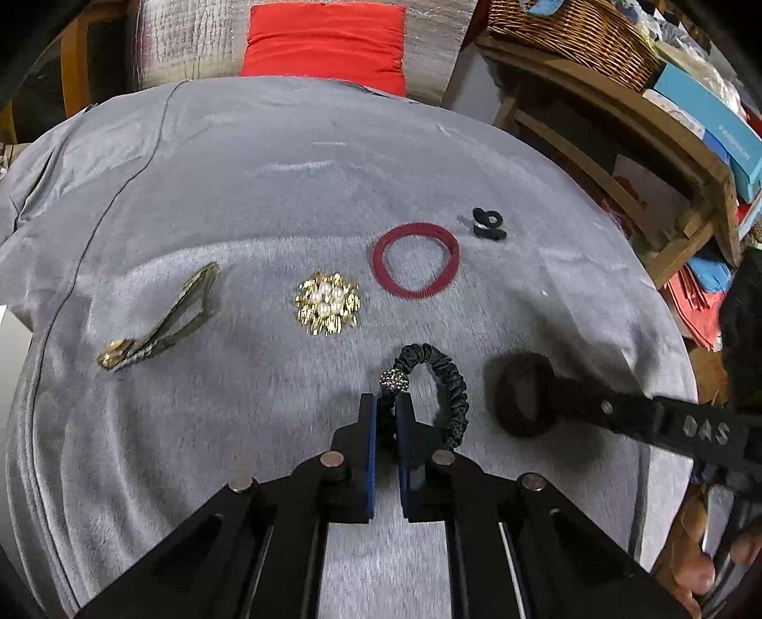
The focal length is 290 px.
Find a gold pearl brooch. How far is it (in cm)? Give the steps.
Location: (329, 302)
Edge pixels: (293, 302), (360, 305)
Apparent size = √((360 − 293)² + (305 − 302)²) = 67 px
True size ≈ 3.7 cm
Distance from the camera = focal length × true size ÷ apparent size = 290 × 3.7 ÷ 67 = 16.0 cm
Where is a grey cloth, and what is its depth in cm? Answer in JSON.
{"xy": [285, 181], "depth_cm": 22.4}
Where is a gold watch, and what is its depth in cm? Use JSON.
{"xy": [162, 327], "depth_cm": 13.7}
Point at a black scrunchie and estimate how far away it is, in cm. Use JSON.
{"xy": [450, 386], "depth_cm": 14.1}
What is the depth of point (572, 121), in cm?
58.0
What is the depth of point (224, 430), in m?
0.118
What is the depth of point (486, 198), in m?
0.268
